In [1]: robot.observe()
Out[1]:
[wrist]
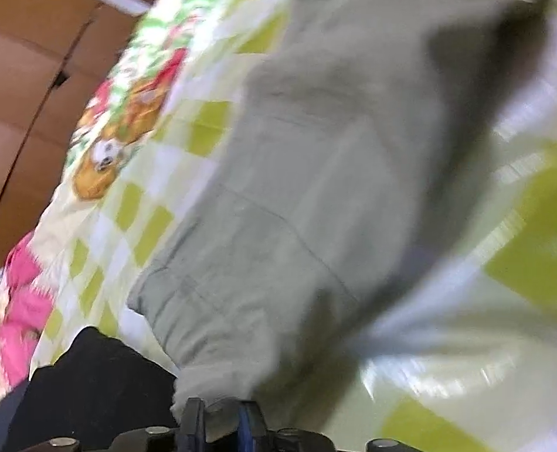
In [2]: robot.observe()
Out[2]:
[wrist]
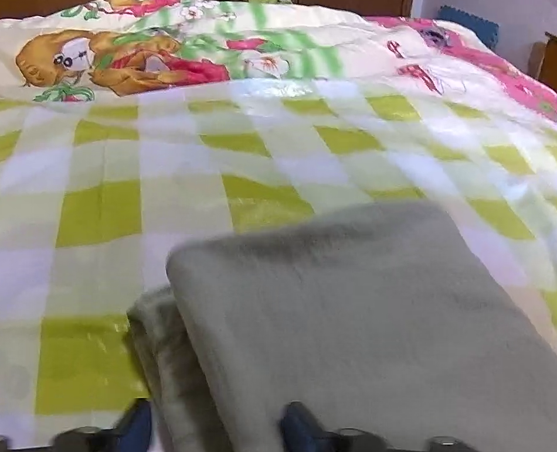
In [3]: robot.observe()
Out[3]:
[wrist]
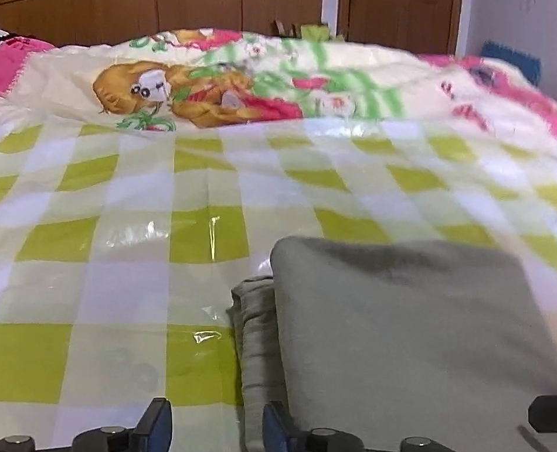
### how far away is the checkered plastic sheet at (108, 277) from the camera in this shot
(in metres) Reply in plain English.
Around 0.262 m.

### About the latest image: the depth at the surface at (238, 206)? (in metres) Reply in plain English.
0.333 m from the camera.

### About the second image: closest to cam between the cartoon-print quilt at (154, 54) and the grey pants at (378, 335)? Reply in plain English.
Looks like the grey pants.

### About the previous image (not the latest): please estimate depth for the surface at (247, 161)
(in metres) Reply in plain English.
Somewhere near 0.337 m.

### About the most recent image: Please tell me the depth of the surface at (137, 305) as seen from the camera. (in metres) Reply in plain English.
0.244 m.

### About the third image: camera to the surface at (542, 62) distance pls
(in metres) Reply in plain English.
Estimated at 2.088 m.

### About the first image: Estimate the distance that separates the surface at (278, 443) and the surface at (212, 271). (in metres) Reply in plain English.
About 0.135 m.

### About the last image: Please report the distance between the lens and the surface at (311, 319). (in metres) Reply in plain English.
Looks like 0.187 m.

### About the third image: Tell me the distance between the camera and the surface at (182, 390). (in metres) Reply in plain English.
0.201 m.

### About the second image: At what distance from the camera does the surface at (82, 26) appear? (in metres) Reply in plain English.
I'd say 0.782 m.

